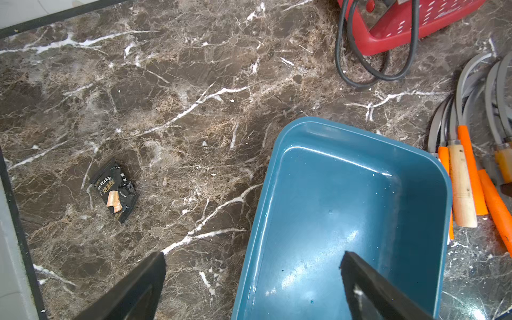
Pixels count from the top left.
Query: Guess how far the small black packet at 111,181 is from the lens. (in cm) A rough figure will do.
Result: Depth: 26 cm.
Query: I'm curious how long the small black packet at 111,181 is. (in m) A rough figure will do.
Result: I'd say 0.08 m.
